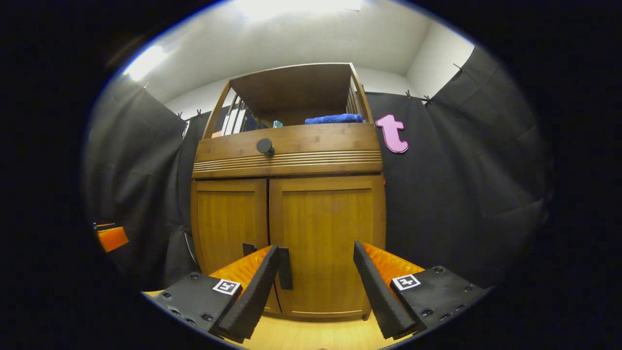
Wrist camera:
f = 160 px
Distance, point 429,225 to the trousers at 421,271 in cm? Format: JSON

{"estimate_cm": null}

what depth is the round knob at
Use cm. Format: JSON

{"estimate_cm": 35.8}

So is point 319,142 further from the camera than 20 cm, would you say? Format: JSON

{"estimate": true}

